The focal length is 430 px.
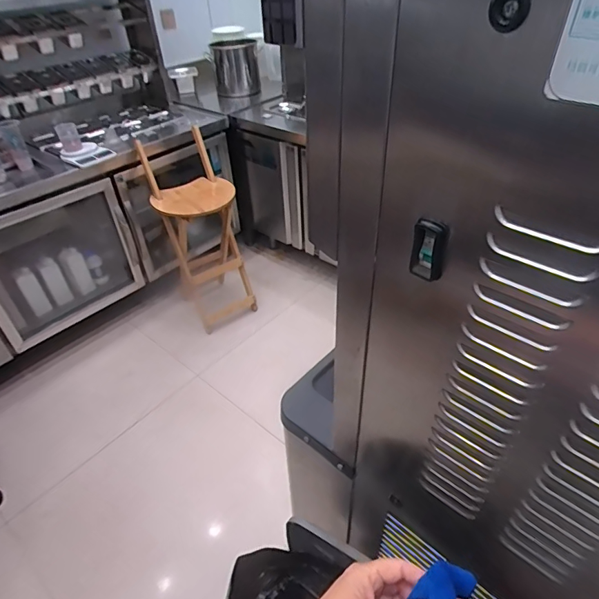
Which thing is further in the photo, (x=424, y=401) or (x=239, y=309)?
(x=239, y=309)

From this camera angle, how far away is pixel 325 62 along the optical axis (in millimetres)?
378

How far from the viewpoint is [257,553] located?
91.1cm

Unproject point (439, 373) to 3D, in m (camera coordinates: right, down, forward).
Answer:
(0.153, 0.081, 0.473)

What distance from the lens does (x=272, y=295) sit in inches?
79.17

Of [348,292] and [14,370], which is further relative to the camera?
[14,370]

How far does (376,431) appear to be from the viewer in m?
0.626

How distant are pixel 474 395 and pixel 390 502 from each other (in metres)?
0.341

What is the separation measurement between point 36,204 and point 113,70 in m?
0.918

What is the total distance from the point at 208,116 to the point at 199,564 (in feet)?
7.085

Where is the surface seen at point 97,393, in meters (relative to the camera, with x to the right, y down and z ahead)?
(-0.822, 0.381, 1.764)

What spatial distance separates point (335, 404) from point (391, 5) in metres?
0.511

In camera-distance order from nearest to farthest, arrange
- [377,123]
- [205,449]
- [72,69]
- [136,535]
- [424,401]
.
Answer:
1. [377,123]
2. [424,401]
3. [136,535]
4. [205,449]
5. [72,69]

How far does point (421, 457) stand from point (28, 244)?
1593 millimetres

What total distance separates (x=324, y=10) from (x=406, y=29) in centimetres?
7.7

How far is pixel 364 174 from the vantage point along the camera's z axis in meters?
0.417

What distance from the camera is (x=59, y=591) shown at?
1373 millimetres

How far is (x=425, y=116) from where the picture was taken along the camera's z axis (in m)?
0.349

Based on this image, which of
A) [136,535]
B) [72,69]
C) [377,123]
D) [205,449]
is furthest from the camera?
[72,69]

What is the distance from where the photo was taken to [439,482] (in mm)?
576

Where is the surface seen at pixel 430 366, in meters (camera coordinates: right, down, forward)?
(0.145, 0.074, 0.479)

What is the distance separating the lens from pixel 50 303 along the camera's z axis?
175.5 cm
